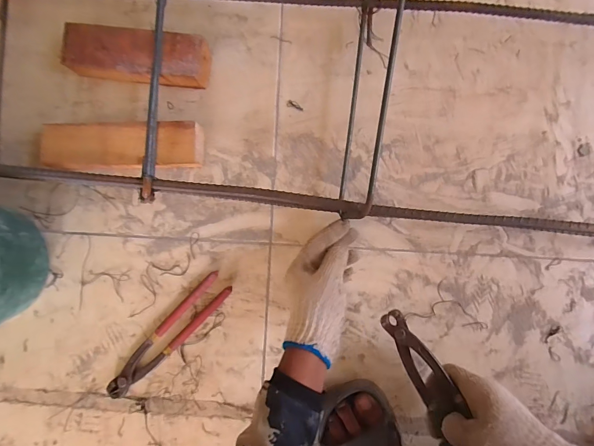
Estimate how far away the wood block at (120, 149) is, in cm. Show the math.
Edge pixels: (39, 148), (203, 144)
Physical span ~ 23.5 cm
Apparent span = sqrt((203 - 39)**2 + (148 - 144)**2) = 164 px
Focal length ~ 330 px
Depth = focal length * physical span / apparent span = 330 * 23.5 / 164 = 47.3 cm
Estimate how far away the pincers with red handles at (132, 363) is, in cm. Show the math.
Edge pixels: (217, 275), (106, 390)
Physical span ~ 22.9 cm
Apparent span = sqrt((217 - 106)**2 + (390 - 275)**2) = 160 px
Depth = focal length * physical span / apparent span = 330 * 22.9 / 160 = 47.2 cm
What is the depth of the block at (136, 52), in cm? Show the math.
Edge pixels: (61, 48), (211, 63)
Physical span ~ 21.6 cm
Apparent span = sqrt((211 - 61)**2 + (63 - 48)**2) = 151 px
Depth = focal length * physical span / apparent span = 330 * 21.6 / 151 = 47.2 cm
